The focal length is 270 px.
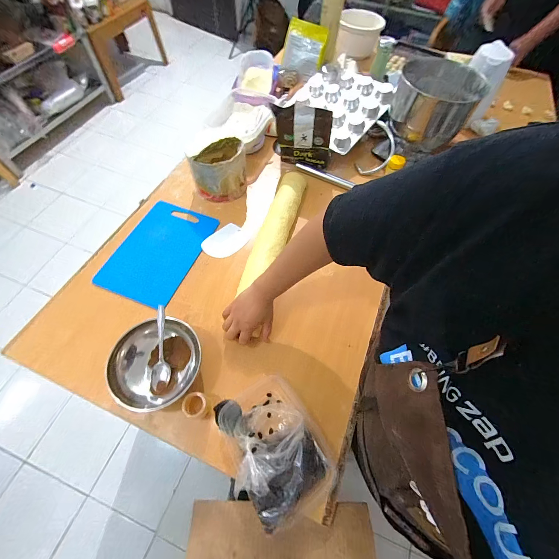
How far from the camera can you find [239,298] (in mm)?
552

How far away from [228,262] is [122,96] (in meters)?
2.19

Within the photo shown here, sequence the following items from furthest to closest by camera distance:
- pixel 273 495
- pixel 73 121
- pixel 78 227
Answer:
pixel 73 121 > pixel 78 227 > pixel 273 495

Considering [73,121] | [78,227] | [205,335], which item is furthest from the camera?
[73,121]

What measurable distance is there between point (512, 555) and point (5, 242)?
2.11 m

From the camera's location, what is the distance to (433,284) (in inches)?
13.79

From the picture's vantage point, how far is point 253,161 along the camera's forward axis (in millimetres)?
883

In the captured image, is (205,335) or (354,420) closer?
(354,420)

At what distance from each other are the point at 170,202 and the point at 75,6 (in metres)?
1.88

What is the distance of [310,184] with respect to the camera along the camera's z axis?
0.82 m

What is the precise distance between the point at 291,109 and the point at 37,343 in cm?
79.1

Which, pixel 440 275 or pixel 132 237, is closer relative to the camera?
pixel 440 275

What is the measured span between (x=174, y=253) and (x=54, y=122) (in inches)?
72.62

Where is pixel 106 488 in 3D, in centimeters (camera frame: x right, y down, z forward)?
(-67.0, 80.7, 104.8)

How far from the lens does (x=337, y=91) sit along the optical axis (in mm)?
892

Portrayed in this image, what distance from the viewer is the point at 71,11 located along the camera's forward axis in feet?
5.17

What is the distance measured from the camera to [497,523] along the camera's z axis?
0.644 feet

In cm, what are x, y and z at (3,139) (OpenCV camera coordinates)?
(-156.9, -79.8, 154.3)

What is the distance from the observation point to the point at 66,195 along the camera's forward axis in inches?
64.33

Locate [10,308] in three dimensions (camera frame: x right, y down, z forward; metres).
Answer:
(-1.303, 0.139, 1.312)

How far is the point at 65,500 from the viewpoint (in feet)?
3.67

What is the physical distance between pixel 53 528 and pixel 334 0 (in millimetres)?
2118

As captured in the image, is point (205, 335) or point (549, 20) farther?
point (549, 20)
